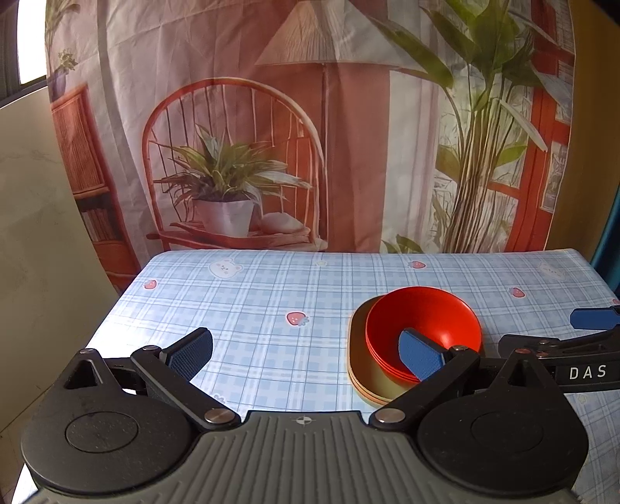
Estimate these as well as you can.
Q: The spot at (435, 316) — depth?
A: 0.305 metres
Q: From this vantage point, how far off is the spot at (128, 362)?
A: 0.088 metres
Q: For this image, is the spot at (72, 384) less than 0.047 metres away from the camera?
A: No
Q: The spot at (220, 147) and the spot at (72, 384): distance?
A: 0.492 metres
Q: I'm checking: the spot at (447, 269) further than 0.9 metres from the camera?
A: No
Q: how far between the spot at (435, 316) and the spot at (316, 89)
A: 0.371 metres
